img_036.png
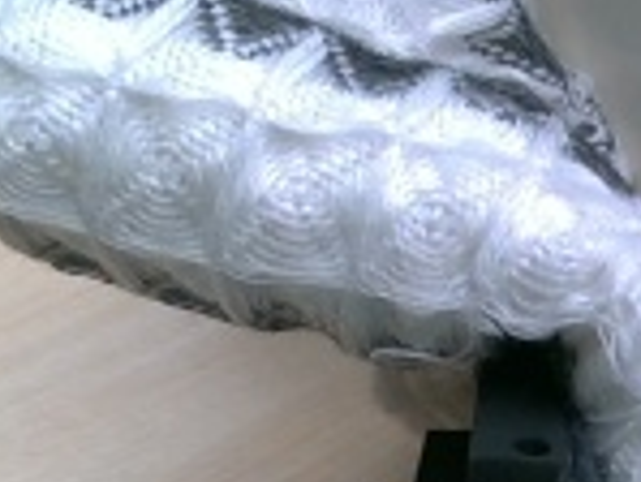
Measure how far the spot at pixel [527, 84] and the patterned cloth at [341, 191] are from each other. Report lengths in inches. 0.8
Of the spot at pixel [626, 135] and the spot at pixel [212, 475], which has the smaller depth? spot at pixel [626, 135]
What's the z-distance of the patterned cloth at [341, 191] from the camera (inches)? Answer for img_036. 3.1
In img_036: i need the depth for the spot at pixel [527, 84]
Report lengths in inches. 3.4
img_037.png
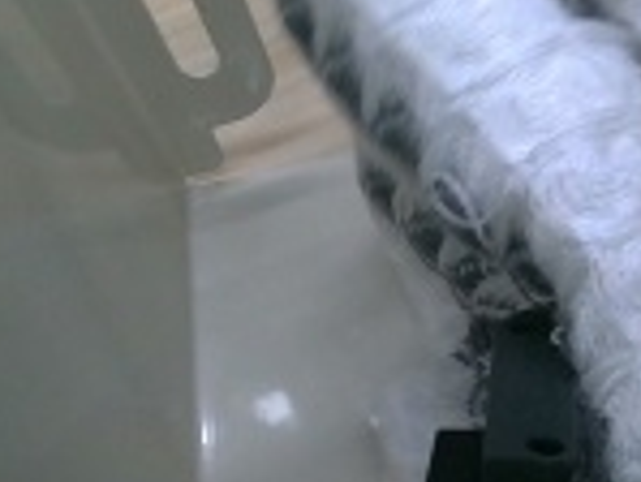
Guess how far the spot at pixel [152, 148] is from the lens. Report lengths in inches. 6.8
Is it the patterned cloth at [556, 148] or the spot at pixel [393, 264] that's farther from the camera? spot at pixel [393, 264]
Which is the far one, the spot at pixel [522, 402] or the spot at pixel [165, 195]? spot at pixel [165, 195]
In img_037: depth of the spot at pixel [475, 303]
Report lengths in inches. 4.0
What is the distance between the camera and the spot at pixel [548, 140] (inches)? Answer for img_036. 3.2
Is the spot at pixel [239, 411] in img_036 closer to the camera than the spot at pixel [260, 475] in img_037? no
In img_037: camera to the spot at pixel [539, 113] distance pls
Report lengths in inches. 3.4
